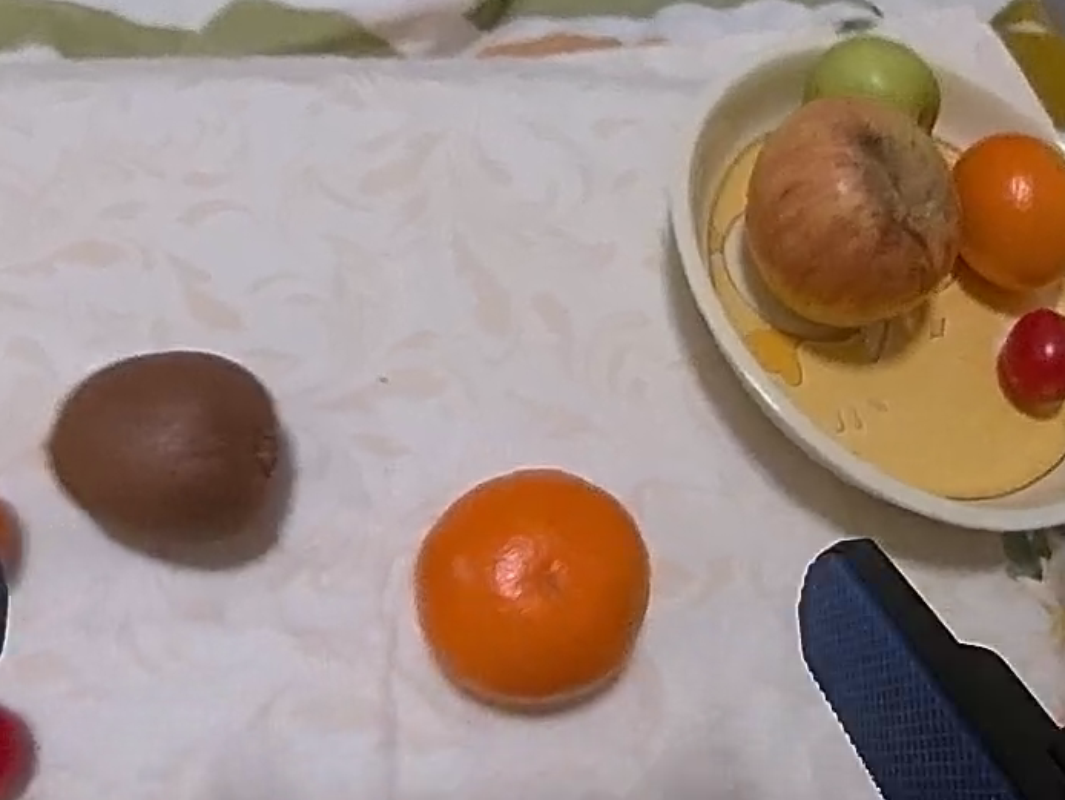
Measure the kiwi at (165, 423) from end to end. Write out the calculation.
Real size ≈ 5.1 cm
Edge pixels: (165, 352), (165, 548)
Size in the image = 548 − 352 = 196 px
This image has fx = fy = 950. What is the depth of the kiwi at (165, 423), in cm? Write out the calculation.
Distance from the camera = focal length × real size ÷ size in the image = 950 × 5.1 ÷ 196 = 24.7 cm
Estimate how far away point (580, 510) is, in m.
0.217
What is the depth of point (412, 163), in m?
0.331
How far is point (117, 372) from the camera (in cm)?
24.0
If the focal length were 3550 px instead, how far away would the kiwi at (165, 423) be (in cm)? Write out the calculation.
Distance from the camera = focal length × real size ÷ size in the image = 3550 × 5.1 ÷ 196 = 92.4 cm
